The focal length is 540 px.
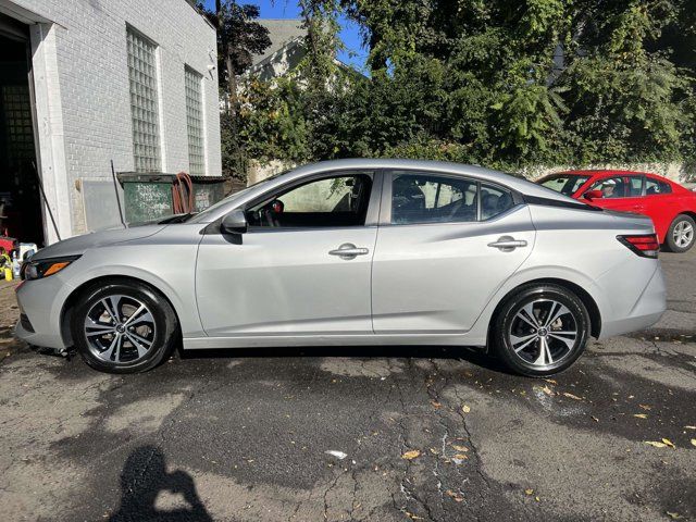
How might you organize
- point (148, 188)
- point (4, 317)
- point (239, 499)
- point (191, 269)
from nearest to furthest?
point (239, 499), point (191, 269), point (4, 317), point (148, 188)

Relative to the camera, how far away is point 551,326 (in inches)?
158

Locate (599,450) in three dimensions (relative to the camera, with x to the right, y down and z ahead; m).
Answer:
(1.45, 1.09, 3.10)

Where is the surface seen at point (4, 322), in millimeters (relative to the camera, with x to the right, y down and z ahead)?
(-3481, 623, 5465)

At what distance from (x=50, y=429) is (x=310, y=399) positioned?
1.63 m

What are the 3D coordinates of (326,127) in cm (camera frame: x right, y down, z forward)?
(-65, -410, 1656)

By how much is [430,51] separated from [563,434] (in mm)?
16807

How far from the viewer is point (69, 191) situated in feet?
25.1

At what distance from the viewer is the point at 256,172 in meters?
17.4

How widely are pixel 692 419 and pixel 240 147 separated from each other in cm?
1575

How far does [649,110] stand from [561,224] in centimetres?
1383

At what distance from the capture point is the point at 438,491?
2705 millimetres

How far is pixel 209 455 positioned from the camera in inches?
119

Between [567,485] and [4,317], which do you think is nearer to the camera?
[567,485]

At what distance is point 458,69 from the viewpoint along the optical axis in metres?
16.9

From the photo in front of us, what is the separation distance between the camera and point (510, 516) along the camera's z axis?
99.0 inches

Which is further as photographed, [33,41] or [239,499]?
[33,41]

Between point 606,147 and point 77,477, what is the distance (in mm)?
16500

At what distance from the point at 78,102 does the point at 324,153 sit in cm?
943

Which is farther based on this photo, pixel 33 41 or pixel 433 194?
pixel 33 41

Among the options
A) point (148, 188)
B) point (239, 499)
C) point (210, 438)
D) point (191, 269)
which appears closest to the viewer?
point (239, 499)

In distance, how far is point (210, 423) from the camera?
3.38m

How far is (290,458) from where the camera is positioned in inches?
118
